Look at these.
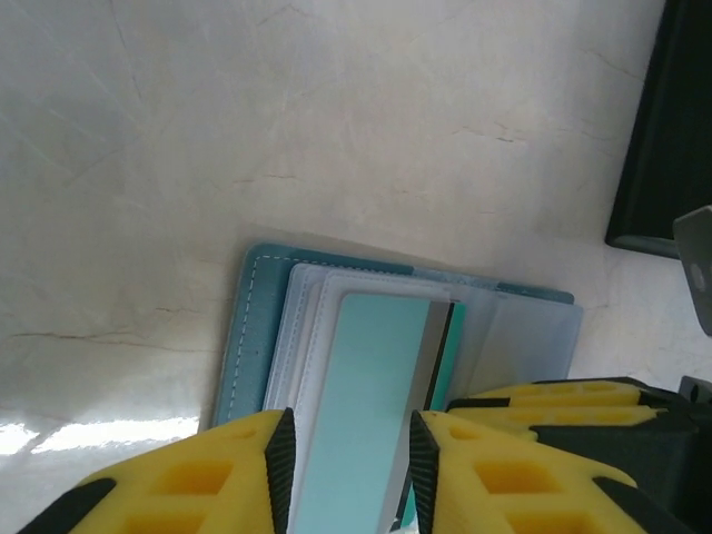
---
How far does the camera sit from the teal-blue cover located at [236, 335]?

around 4.5 inches

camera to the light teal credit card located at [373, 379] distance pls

around 5.3 inches

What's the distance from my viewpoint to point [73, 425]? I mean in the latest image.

around 4.0 inches

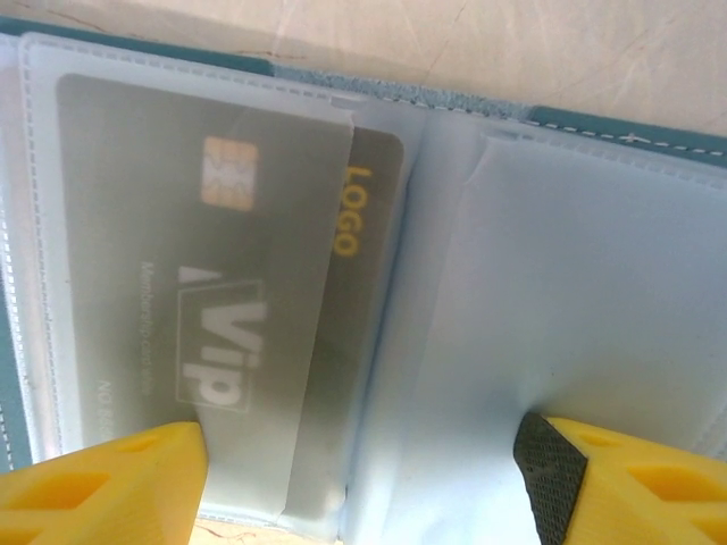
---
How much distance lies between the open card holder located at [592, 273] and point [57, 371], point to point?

around 4.2 inches

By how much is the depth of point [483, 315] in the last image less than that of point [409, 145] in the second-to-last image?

2.1 inches

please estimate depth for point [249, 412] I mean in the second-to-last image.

around 4.6 inches

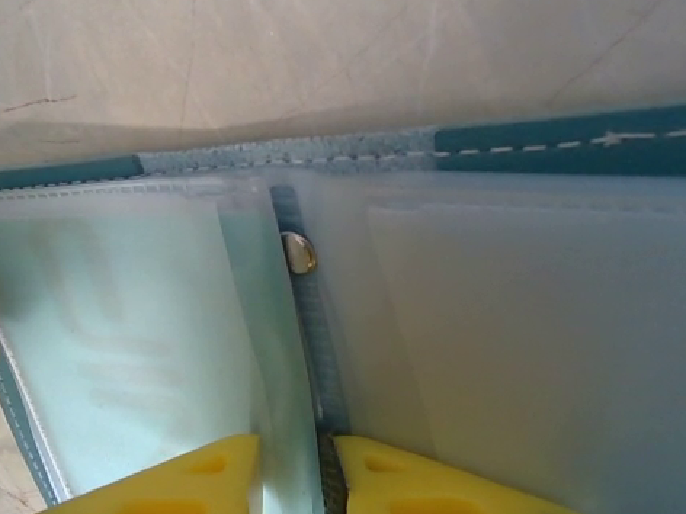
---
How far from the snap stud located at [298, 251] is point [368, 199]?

around 0.5 inches

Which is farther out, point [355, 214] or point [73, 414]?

point [73, 414]

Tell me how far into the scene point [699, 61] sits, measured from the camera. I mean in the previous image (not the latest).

around 2.8 inches

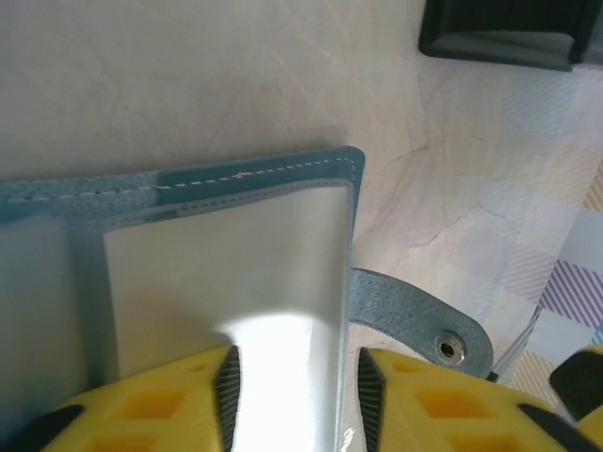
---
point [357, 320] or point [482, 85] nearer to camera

point [357, 320]

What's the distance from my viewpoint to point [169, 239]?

around 2.8 inches

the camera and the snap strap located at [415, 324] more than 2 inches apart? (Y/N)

Y

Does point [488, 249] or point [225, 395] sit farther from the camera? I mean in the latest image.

point [488, 249]

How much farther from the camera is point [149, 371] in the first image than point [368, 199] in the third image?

1.5 inches

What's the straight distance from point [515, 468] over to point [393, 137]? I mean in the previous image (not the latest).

around 1.8 inches

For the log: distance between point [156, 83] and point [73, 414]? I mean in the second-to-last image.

around 2.9 inches

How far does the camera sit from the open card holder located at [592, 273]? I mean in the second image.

around 3.1 inches

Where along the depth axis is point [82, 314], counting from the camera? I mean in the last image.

around 2.5 inches

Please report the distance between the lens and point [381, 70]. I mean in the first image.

around 5.0 inches

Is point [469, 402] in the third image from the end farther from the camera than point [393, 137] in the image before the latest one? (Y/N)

Y

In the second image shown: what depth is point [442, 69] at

around 3.0 inches

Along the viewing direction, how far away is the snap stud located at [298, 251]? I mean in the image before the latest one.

around 3.0 inches

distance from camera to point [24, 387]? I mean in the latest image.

around 2.4 inches

